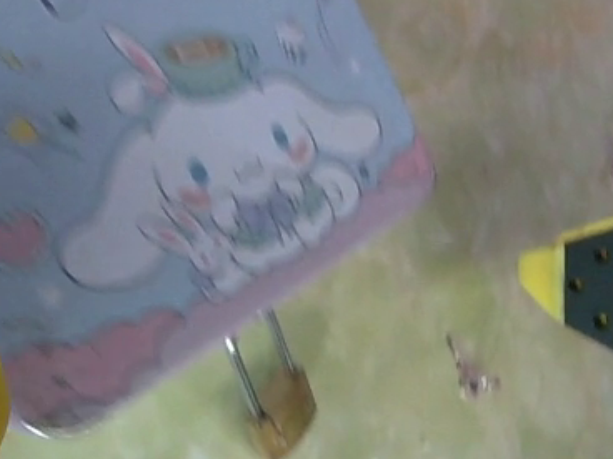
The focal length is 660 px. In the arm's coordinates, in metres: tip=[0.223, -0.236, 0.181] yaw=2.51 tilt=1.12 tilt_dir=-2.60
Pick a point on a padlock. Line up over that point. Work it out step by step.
Padlock: at (282, 411)
Where the gripper would land: (99, 385)
Gap right in the image: about 0.092 m
Gap up in the image: about 0.002 m
Image right, in the arm's axes = (cos(yaw), sin(yaw)) = (cos(2.51), sin(2.51)) = (-0.807, 0.590)
Image up, in the arm's axes = (-sin(yaw), cos(yaw)) = (-0.590, -0.807)
Move = gap right * image right + gap up * image up = 0.092 * (-0.807, 0.590) + 0.002 * (-0.590, -0.807) = (-0.075, 0.053) m
Goal = tip + move = (0.223, -0.236) + (-0.075, 0.053) = (0.148, -0.183) m
Distance to move = sqrt((-0.075)^2 + 0.053^2) = 0.092 m
Already lined up (within 0.02 m)? 0.092 >= 0.02, so no
